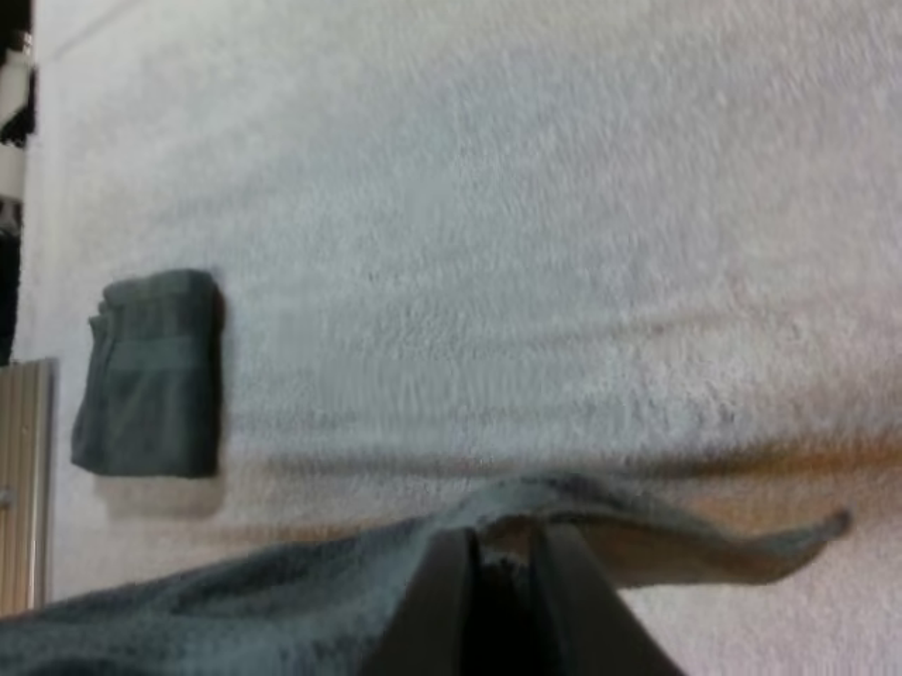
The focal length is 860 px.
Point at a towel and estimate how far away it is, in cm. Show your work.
Location: (145, 423)
Opposite edges: (144, 475), (147, 277)
Apparent span = √((147 − 144)² + (475 − 277)²) = 198 px
Actual span ≈ 14.4 cm
Depth = focal length × actual span ÷ apparent span = 860 × 14.4 ÷ 198 = 62.5 cm
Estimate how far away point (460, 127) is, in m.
0.483
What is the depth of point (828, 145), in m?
0.381
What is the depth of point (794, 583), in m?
0.384
